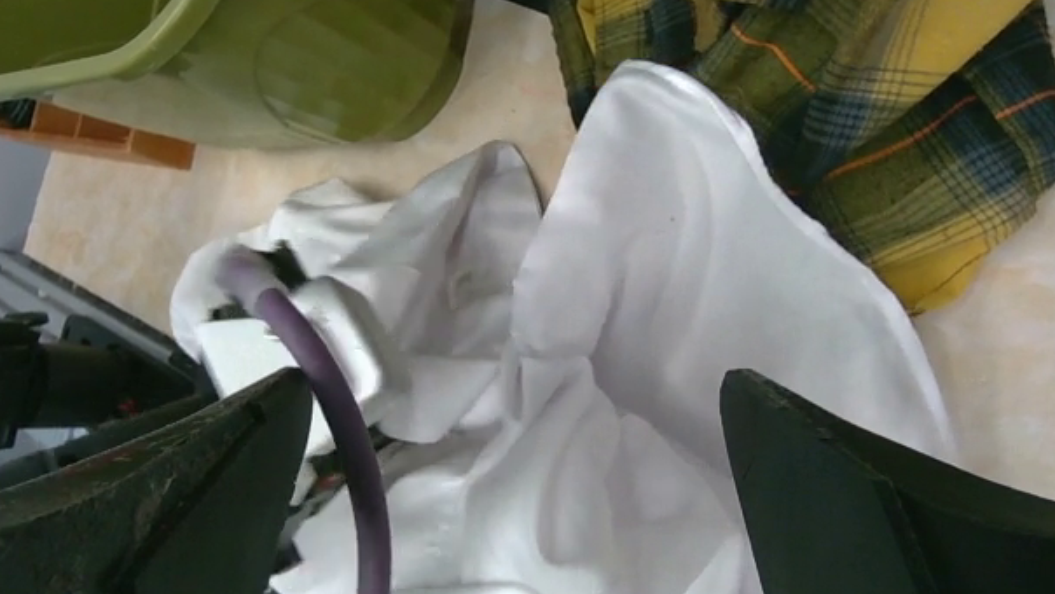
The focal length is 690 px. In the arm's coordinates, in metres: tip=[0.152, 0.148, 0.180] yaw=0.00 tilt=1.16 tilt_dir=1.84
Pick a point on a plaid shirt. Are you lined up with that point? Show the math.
Plaid shirt: pixel (853, 2)
Where the gripper would land if it went straight down: (735, 407)
Error right in the image: about 0.067 m
Error up in the image: about 0.134 m
Image right, in the arm's axes = (cos(yaw), sin(yaw)) = (cos(0.00), sin(0.00)) = (1.000, 0.000)
Image up, in the arm's axes = (-sin(yaw), cos(yaw)) = (0.000, 1.000)
Move = error right * image right + error up * image up = 0.067 * (1.000, 0.000) + 0.134 * (0.000, 1.000) = (0.067, 0.134) m
Target = tip + move = (0.152, 0.148) + (0.067, 0.134) = (0.219, 0.282) m
Length of the move = sqrt(0.067^2 + 0.134^2) = 0.150 m
Lined up (within 0.02 m)? 0.150 >= 0.02, so no
